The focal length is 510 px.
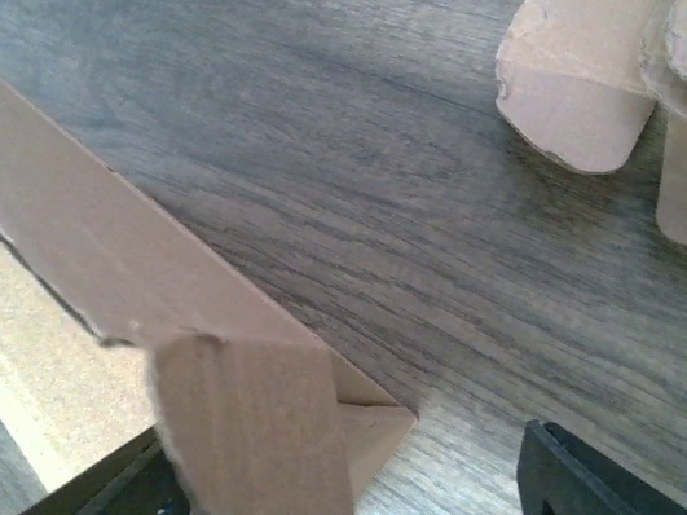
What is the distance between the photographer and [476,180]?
0.620 ft

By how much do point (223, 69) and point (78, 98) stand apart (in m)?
0.101

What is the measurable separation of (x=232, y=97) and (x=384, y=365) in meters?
0.151

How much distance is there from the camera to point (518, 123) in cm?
16.4

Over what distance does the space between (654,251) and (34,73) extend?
0.352m

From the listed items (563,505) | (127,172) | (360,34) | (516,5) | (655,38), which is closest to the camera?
(563,505)

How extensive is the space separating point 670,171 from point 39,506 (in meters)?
0.179

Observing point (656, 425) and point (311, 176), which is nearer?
point (656, 425)

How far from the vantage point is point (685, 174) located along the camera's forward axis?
0.506 ft

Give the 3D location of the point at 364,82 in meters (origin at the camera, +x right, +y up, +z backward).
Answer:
(0.009, 0.076, -0.221)

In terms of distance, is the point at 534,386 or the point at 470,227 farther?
the point at 470,227

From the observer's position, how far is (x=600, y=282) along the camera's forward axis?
6.42 inches

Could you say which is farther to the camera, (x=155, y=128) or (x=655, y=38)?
(x=155, y=128)

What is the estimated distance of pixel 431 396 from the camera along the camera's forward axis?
17.3 cm

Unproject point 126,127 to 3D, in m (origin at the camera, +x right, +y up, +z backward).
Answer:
(-0.116, 0.069, -0.271)

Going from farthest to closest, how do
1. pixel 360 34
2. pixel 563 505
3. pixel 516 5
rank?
pixel 360 34 → pixel 516 5 → pixel 563 505

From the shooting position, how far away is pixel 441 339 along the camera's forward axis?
17.7cm

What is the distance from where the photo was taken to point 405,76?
0.214 m

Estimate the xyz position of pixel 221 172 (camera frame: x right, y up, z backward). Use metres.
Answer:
(-0.057, 0.040, -0.237)

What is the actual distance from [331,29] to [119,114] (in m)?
0.126

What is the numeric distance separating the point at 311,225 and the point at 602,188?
0.360 ft

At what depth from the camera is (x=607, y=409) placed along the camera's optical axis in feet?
0.500

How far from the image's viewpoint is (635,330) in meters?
0.155
